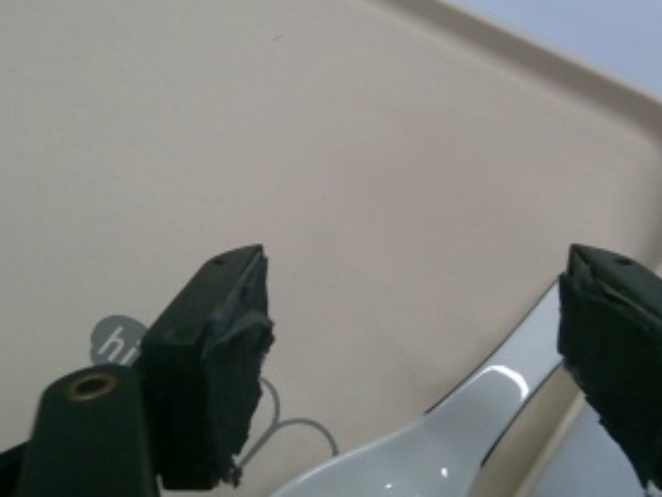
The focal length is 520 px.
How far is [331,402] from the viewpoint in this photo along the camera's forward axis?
0.152 meters

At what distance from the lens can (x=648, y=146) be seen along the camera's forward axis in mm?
179

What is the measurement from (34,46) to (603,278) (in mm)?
263

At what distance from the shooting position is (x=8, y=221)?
20.0cm

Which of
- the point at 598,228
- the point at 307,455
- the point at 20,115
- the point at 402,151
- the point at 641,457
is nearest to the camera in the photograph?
the point at 641,457

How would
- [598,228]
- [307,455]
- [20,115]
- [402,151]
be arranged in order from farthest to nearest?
[20,115] > [402,151] > [598,228] > [307,455]

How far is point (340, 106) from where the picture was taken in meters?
0.208

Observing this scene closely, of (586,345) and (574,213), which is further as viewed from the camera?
(574,213)

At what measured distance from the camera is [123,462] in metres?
0.056

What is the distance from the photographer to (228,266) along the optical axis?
92 millimetres

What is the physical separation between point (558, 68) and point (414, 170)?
7.2 cm

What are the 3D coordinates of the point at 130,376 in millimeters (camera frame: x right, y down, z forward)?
(-26, 16, 69)

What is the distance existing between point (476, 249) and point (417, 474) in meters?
0.073

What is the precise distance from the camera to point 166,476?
0.240 ft

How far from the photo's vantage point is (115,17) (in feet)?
0.825

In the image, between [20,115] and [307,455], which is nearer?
[307,455]

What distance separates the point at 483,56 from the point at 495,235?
8.5cm

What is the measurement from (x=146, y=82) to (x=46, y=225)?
74mm

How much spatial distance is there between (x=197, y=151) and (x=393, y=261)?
3.52 inches

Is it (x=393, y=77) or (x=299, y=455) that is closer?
(x=299, y=455)

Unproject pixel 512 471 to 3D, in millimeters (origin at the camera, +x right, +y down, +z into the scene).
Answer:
(49, 60, 135)

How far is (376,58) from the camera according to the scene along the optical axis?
218mm

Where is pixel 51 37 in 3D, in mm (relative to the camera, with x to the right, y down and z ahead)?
(-128, -98, 250)
